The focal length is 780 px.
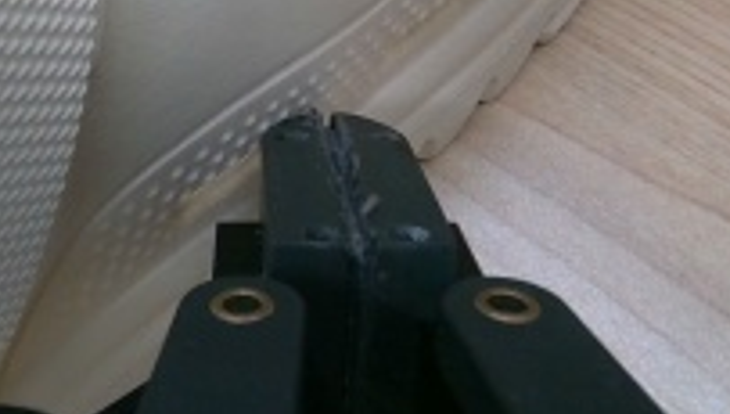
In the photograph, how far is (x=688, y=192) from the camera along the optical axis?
132 mm

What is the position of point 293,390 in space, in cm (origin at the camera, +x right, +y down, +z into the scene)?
(-0.6, 1.4, 6.2)

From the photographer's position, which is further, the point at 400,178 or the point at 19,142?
the point at 400,178

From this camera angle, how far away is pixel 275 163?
0.084 metres

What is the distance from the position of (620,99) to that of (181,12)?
8.9cm

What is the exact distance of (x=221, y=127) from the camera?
0.074m

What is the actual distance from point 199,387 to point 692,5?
120mm

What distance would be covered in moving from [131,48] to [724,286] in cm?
9.7

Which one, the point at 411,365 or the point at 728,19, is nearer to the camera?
the point at 411,365

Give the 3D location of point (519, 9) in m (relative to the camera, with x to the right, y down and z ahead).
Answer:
(0.024, -0.032, 0.127)

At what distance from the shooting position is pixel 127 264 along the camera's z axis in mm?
77

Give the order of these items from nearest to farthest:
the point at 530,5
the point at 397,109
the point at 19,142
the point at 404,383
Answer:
the point at 19,142, the point at 404,383, the point at 397,109, the point at 530,5

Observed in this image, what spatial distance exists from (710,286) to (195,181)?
0.086 meters

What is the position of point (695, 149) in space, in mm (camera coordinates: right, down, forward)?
(53, -10, 134)

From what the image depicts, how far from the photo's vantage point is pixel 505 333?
0.071 metres

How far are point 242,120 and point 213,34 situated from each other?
0.034 ft

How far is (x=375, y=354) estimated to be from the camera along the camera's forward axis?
3.10 inches

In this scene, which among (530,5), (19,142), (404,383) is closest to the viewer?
(19,142)

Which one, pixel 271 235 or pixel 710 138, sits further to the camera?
pixel 710 138

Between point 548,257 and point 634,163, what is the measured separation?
0.022 m

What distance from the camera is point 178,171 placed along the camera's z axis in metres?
0.074

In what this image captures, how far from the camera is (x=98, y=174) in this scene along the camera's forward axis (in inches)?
3.11

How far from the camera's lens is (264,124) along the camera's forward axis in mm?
80
